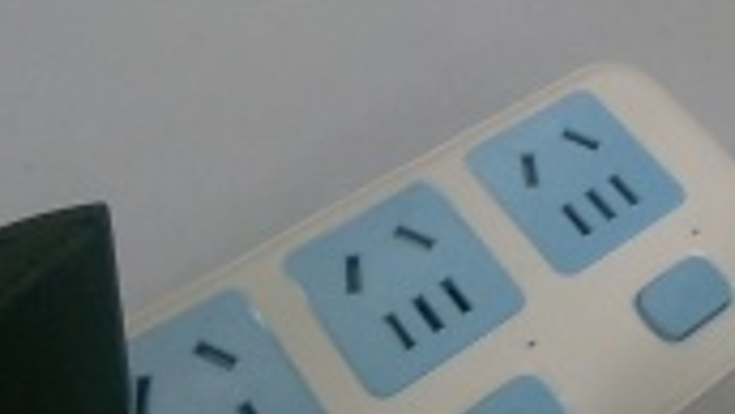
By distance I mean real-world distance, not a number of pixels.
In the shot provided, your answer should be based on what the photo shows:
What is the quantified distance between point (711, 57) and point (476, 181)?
9.6 cm

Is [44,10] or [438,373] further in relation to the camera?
[44,10]

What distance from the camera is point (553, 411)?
6.37 inches

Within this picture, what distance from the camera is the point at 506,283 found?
17.5cm

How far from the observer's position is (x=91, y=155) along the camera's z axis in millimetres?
229

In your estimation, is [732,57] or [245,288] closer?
[245,288]

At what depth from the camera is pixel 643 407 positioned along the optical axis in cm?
16.3

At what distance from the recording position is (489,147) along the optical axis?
0.191 metres

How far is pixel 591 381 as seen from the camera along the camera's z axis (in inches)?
6.51

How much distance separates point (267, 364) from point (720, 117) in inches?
5.34

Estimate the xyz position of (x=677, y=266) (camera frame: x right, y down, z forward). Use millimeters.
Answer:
(60, 12, 175)

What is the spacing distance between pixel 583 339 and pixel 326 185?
0.257 feet

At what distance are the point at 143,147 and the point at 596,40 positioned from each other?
0.392 feet

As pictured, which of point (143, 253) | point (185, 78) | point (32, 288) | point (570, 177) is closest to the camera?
point (32, 288)

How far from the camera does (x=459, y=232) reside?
0.181 meters

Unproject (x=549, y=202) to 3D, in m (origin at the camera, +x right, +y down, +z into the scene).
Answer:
(0.037, -0.001, 0.184)

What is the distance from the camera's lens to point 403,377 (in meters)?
0.166

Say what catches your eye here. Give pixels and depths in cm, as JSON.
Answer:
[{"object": "strip", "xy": [433, 369], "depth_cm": 16.7}]
